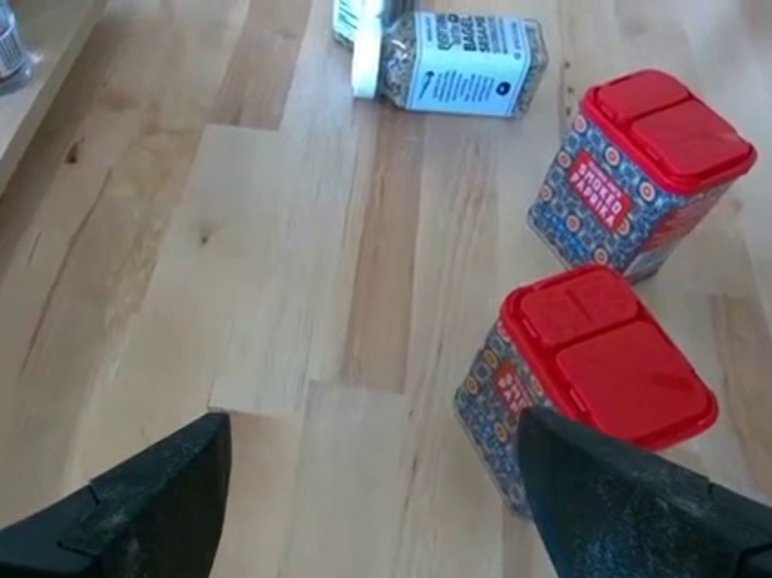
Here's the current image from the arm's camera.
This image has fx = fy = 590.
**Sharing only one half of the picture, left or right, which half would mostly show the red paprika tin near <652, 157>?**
Right

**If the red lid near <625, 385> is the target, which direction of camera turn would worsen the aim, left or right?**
Left

